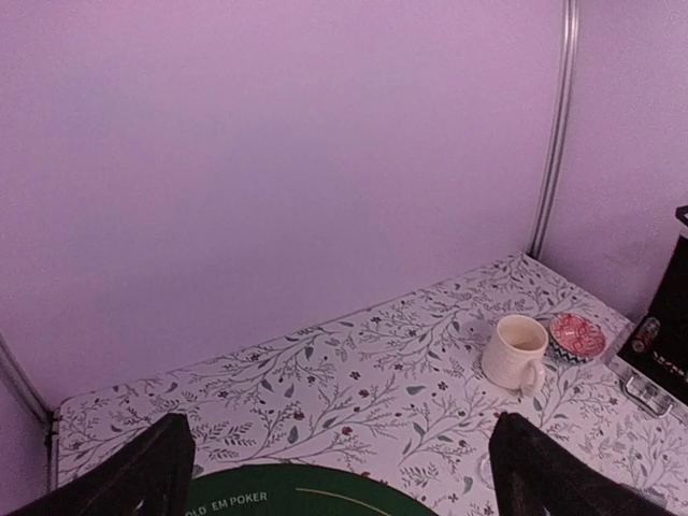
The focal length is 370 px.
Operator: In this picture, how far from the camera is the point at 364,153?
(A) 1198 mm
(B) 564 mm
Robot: B
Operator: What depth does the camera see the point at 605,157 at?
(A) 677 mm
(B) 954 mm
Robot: A
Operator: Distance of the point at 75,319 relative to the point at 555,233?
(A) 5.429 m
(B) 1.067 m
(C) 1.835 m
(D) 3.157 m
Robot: B
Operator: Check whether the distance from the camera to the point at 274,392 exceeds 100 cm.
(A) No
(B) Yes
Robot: A
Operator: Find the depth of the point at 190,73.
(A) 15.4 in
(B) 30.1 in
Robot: A
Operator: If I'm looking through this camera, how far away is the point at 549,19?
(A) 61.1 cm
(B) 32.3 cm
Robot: A
